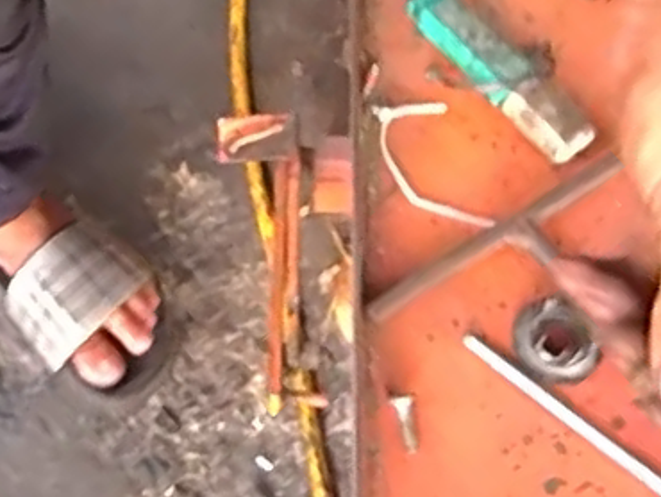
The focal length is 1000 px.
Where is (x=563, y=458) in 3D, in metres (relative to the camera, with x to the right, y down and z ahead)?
(0.087, 0.079, 0.391)

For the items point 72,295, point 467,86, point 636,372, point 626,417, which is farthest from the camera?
point 72,295

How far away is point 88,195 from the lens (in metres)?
0.855

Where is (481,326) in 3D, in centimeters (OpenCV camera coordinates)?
(6.0, 3.1, 41.1)

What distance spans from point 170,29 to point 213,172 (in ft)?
0.536

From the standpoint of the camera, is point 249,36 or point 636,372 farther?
point 249,36

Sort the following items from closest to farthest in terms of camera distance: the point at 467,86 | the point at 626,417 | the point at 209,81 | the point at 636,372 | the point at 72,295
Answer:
the point at 636,372 → the point at 626,417 → the point at 467,86 → the point at 72,295 → the point at 209,81

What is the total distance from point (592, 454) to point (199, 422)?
18.29 inches

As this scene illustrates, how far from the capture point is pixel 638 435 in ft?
1.290

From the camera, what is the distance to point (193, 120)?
0.920 m

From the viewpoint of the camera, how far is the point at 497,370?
402 mm

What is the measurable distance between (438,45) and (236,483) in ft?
1.451

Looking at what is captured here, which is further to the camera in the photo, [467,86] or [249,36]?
[249,36]

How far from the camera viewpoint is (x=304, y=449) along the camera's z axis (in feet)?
2.611

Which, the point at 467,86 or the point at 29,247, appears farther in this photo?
the point at 29,247

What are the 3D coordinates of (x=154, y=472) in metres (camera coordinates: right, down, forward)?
(-0.138, 0.175, 0.780)

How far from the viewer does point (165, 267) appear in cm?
85.2

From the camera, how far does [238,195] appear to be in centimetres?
89.3

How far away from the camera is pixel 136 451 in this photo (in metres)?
0.785

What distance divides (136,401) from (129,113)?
0.969 ft

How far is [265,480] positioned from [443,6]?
17.74 inches

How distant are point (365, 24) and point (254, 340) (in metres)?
0.415

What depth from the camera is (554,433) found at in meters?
0.394
